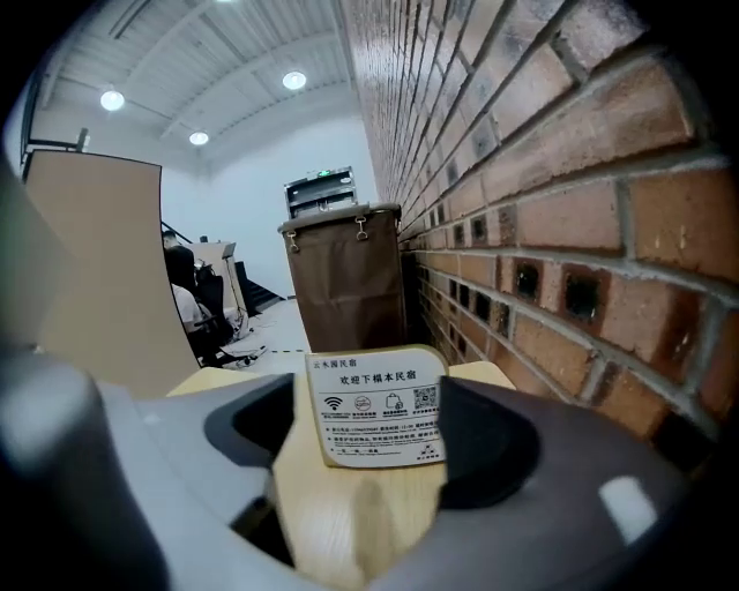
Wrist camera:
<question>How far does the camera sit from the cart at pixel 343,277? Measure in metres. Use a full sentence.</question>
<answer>Relative to the camera, the cart at pixel 343,277 sits at a depth of 0.527 metres.</answer>
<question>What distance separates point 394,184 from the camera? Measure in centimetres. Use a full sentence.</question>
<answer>Looking through the camera, point 394,184 is about 100.8 centimetres away.</answer>
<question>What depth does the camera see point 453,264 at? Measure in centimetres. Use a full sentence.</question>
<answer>The distance from the camera to point 453,264 is 36.0 centimetres.</answer>
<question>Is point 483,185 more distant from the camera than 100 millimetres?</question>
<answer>yes</answer>
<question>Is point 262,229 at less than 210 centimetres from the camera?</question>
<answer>no</answer>
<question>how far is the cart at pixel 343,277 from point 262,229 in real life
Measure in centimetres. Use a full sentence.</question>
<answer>The 3D distance between point 262,229 and the cart at pixel 343,277 comes to 517.5 centimetres.</answer>
